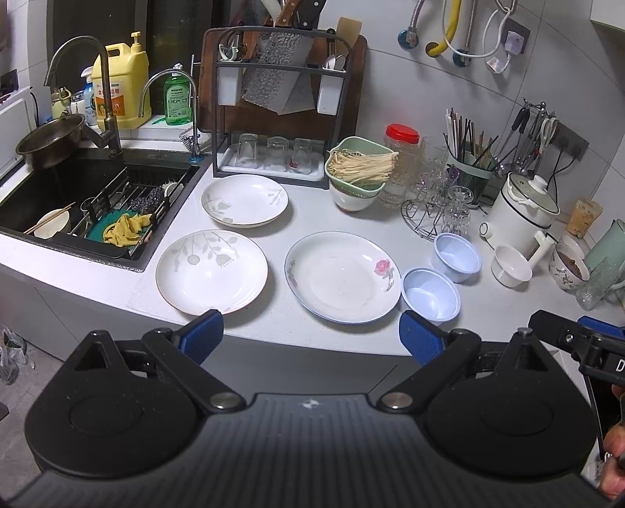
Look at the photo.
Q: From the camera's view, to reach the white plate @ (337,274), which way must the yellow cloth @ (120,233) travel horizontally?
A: right
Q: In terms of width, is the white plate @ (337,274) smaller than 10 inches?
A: yes
